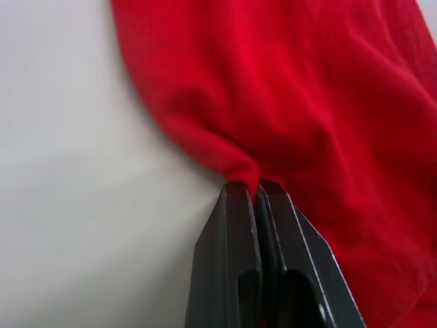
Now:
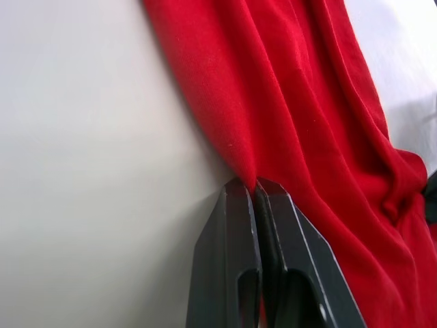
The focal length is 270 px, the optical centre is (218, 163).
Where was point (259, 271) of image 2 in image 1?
on the gripper
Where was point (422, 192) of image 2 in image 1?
out of view
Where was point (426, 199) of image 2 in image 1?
out of view
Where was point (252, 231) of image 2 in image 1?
on the gripper
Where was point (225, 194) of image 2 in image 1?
on the gripper
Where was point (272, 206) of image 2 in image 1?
on the gripper
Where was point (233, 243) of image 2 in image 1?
on the gripper
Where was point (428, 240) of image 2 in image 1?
out of view
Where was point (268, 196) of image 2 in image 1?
on the gripper
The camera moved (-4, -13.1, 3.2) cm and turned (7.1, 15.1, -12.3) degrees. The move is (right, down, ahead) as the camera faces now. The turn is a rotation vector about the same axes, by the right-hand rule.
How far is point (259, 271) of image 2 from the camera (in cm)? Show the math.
Match in image 1: it moves with the camera, so can't triangulate
Depth by eye ~ 5.7 cm
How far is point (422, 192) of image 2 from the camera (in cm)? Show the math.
Match in image 1: out of view, so can't triangulate
Depth by eye ~ 17.2 cm
